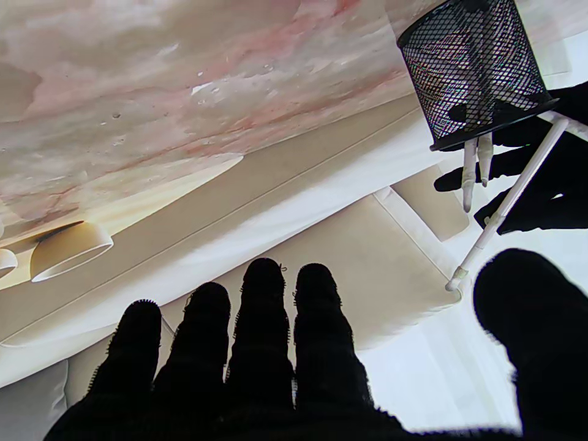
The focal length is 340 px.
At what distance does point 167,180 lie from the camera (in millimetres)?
487

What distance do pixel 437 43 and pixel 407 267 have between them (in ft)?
1.212

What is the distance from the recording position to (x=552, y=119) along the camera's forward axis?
0.285 meters

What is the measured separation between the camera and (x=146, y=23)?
0.137 m

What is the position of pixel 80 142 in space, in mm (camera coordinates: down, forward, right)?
(-57, 227, -155)

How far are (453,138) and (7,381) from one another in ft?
2.109

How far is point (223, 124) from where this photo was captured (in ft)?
1.069

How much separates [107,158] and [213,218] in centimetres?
24.5

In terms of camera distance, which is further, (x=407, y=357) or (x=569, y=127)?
(x=407, y=357)

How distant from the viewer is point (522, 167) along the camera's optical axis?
0.324m

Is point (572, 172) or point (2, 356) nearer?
point (572, 172)

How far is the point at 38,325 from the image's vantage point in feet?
1.497

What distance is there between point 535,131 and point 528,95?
70 mm

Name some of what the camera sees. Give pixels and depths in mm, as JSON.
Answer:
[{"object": "holder", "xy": [474, 67], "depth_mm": 271}]

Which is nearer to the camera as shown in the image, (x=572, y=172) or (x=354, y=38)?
(x=354, y=38)

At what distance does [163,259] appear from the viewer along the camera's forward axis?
1.623 feet

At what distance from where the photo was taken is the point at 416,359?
21.57 inches

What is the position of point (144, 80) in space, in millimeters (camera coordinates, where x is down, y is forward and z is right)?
(-79, 180, -85)
